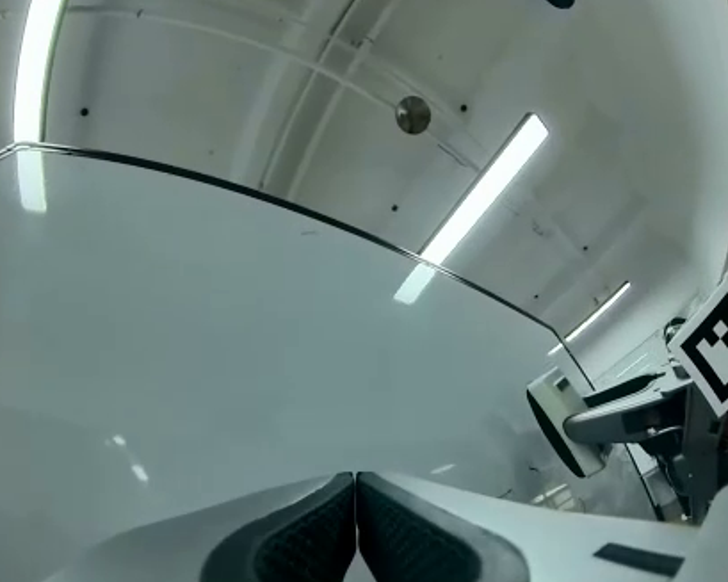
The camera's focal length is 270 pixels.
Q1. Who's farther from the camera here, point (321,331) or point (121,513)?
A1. Point (321,331) is deeper.

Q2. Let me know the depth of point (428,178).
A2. It's 2.36 m away.

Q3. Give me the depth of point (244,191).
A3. It's roughly 0.33 m from the lens.

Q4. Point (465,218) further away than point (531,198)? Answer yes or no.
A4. No

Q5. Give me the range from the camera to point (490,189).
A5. 1.70 m from the camera.

